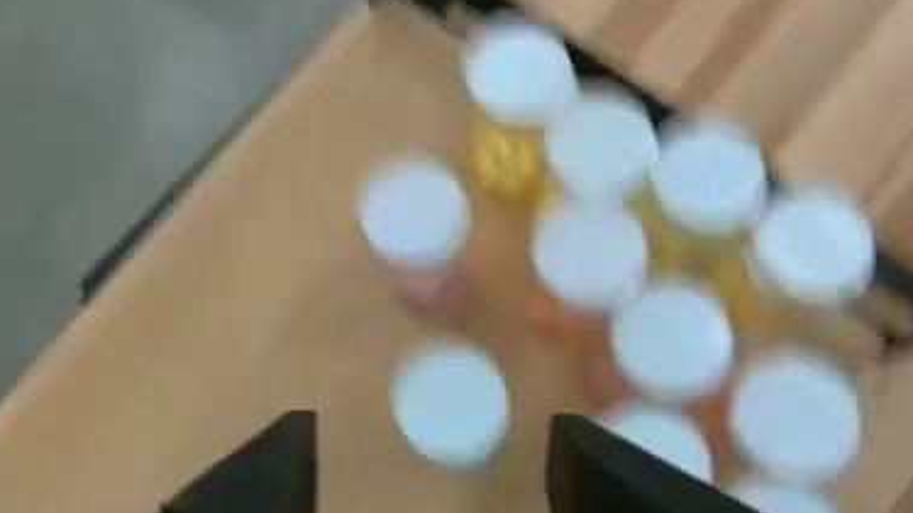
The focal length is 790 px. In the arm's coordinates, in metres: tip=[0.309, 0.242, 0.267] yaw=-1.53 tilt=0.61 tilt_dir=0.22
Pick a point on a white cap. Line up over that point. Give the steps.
White cap: pixel (447, 392)
Spot straight below the gripper: (463, 485)
Gap right in the picture ≈ -0.002 m
Gap up in the picture ≈ 0.018 m
Picture right, in the arm's axes = (cos(yaw), sin(yaw)) = (cos(-1.53), sin(-1.53)) = (0.041, -0.999)
Picture up, in the arm's axes = (-sin(yaw), cos(yaw)) = (0.999, 0.041)
Move = gap right × picture right + gap up × picture up = -0.002 × (0.041, -0.999) + 0.018 × (0.999, 0.041) = (0.018, 0.003) m
Goal = tip + move = (0.309, 0.242) + (0.018, 0.003) = (0.327, 0.245) m
Length of the move = √(0.018² + 0.003²) = 0.018 m
Lined up already (within 0.02 m)? 0.018 < 0.02, so yes
